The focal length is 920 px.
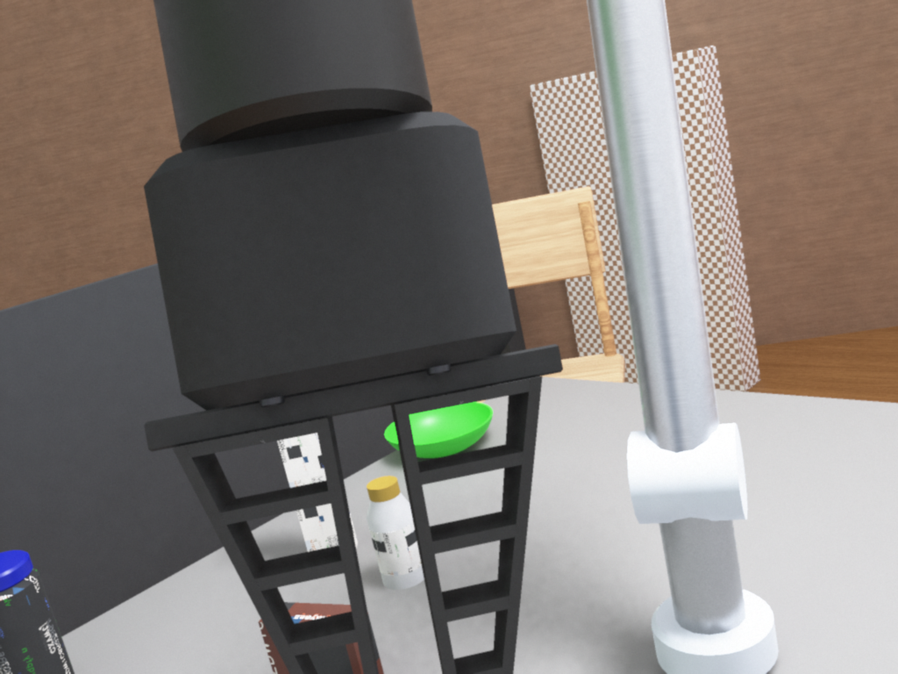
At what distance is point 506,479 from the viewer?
0.682ft

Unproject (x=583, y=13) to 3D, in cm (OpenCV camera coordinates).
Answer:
(46.8, -112.2, 320.5)

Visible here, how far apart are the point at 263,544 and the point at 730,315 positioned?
220.8cm

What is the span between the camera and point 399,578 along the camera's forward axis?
87.7 centimetres

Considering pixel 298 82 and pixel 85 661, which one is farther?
pixel 85 661

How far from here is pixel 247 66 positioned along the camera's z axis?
17.4 cm

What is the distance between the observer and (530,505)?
99.5 centimetres

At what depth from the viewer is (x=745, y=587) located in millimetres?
763

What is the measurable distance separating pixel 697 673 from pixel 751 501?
0.954 feet

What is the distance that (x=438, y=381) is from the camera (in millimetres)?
190

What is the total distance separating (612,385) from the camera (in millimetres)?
1312

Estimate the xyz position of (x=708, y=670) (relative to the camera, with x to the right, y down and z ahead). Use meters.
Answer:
(0.181, 0.232, 0.643)

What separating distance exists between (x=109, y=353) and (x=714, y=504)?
2.946 feet

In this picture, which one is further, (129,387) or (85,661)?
(129,387)

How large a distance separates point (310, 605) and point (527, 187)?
280.9 centimetres

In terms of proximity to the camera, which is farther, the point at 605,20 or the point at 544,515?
the point at 544,515

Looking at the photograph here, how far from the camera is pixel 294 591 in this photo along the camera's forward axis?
0.92m
